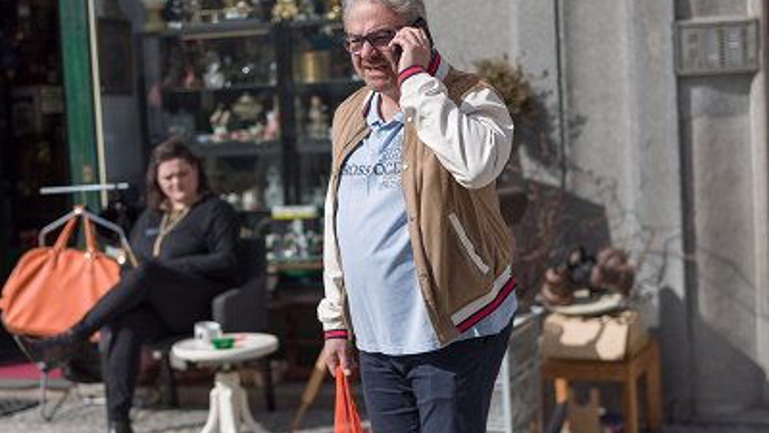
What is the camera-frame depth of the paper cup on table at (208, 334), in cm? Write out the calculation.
Edges: (193, 334), (223, 334)
Real span parallel to the image plane ≈ 13.4 cm
Span in pixels = 223 - 193 = 30 px
Focal length ≈ 2650 px
Depth = focal length · real span / span in pixels = 2650 · 13.4 / 30 = 1183.7 cm
